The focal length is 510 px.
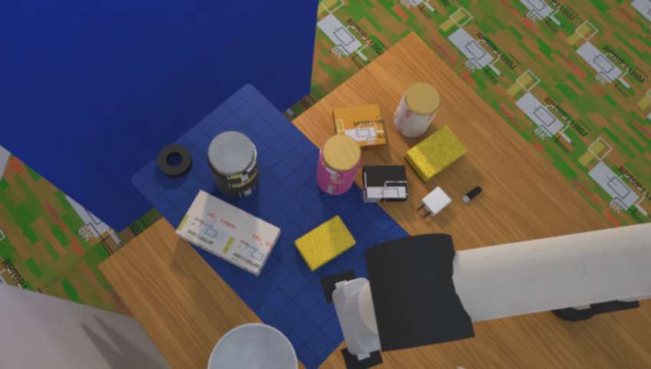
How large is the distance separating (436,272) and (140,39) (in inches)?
35.75

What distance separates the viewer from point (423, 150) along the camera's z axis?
3.455 feet

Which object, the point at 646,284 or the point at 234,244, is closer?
the point at 646,284

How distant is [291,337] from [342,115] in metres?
0.452

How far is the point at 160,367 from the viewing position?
1.328 m

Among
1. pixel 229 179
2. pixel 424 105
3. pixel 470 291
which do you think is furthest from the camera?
pixel 424 105

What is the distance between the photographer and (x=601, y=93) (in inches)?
81.60

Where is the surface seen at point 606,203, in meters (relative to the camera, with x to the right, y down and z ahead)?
(1.051, 0.070, 1.920)

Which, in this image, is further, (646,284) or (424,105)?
(424,105)

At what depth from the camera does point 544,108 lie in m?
2.031

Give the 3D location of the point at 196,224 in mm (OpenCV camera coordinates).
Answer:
(-242, 75, 962)

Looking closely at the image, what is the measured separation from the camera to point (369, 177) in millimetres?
1028

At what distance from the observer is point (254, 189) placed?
3.358ft

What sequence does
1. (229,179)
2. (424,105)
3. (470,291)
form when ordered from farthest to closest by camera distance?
1. (424,105)
2. (229,179)
3. (470,291)

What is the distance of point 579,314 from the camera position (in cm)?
96.5

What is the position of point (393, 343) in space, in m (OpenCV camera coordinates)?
(0.051, 0.118, 0.382)

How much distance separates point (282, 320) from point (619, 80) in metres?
1.847

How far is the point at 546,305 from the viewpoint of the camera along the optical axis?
0.399 m

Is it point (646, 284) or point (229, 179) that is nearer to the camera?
point (646, 284)

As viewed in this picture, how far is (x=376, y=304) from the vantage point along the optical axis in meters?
0.403

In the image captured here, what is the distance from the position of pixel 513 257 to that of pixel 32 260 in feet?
5.658

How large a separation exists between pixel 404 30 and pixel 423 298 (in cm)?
188.0

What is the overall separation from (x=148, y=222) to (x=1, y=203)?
0.502 meters
